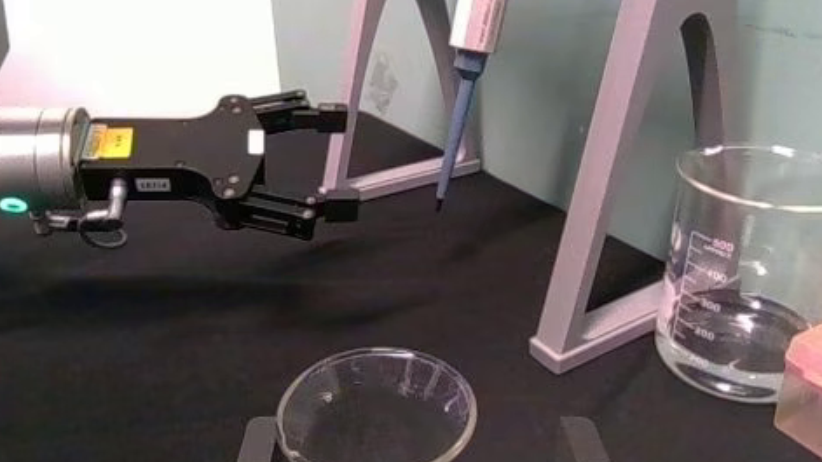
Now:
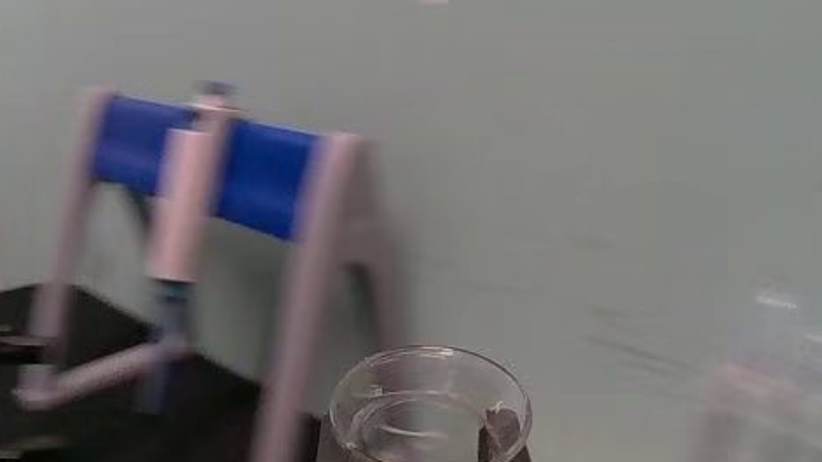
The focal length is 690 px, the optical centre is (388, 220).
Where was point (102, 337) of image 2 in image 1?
[386, 156]
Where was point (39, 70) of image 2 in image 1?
out of view
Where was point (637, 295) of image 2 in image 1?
out of view
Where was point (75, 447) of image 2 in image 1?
[366, 238]
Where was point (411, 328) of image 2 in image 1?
[748, 126]
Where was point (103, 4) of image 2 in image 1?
out of view
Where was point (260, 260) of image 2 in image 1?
[558, 62]
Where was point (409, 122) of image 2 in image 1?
out of view
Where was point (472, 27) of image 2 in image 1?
out of view
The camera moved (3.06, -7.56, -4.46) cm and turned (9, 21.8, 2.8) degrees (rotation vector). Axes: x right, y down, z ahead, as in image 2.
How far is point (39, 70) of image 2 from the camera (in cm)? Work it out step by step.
In image 1: out of view, so can't triangulate
Depth ≈ 83.1 cm
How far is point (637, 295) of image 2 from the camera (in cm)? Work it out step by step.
In image 1: out of view, so can't triangulate
Depth ≈ 40.6 cm
